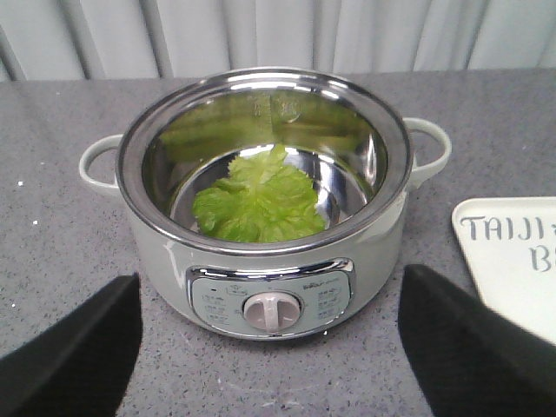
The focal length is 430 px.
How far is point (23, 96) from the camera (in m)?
0.687
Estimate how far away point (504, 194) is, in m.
0.475
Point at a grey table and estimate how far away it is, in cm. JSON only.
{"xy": [52, 226], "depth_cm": 47.9}
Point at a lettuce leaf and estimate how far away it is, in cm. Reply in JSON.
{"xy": [261, 202], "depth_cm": 39.1}
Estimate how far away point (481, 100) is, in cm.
61.2
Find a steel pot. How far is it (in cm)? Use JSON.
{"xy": [270, 300], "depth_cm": 28.2}
